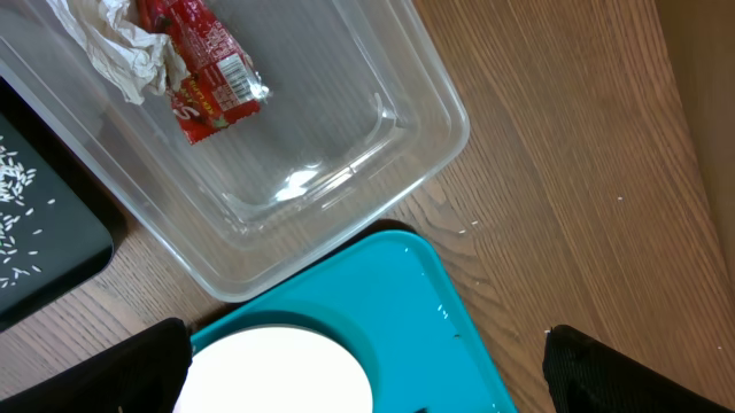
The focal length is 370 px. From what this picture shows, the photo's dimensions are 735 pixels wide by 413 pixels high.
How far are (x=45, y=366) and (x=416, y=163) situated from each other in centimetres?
35.8

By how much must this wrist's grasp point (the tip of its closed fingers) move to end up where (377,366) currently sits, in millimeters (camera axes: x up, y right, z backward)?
(-126, 9, -279)

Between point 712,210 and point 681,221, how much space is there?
3.1 centimetres

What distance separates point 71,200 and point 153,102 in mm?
98

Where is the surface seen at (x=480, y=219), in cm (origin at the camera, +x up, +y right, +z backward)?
(-1.1, 10.7, -35.9)

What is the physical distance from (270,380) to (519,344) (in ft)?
0.868

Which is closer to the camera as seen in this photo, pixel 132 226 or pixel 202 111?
pixel 202 111

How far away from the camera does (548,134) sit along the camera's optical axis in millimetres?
351

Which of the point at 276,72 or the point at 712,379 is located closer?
the point at 276,72

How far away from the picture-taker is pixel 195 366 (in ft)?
1.044

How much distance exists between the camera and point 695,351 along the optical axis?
466 mm

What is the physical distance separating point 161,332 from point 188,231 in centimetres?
24.3

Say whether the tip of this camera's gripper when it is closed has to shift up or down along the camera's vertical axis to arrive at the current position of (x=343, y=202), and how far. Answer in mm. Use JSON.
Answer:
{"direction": "up", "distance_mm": 38}

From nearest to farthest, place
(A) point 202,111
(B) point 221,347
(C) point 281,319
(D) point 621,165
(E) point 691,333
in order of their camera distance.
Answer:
(A) point 202,111
(B) point 221,347
(C) point 281,319
(D) point 621,165
(E) point 691,333

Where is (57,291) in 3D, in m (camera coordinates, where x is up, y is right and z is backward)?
(-0.066, -0.245, -0.290)

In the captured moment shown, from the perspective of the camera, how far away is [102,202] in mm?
288

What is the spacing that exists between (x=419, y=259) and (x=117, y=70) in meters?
0.274

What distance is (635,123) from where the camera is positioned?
0.366 meters

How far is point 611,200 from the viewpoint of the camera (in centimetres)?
38.4

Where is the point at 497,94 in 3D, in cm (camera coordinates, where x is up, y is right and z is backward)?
(10.1, 11.4, -33.1)

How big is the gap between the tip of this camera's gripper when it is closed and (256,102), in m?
0.228

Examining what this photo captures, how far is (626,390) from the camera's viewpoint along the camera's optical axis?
0.067 meters

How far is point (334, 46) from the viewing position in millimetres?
293

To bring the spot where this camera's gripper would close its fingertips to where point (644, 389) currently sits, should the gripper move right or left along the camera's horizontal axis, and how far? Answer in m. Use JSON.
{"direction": "right", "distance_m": 0.048}

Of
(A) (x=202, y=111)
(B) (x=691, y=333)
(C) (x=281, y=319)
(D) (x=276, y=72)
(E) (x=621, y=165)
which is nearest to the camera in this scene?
(A) (x=202, y=111)

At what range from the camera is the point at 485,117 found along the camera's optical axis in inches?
13.16

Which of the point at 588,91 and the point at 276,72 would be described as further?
the point at 588,91
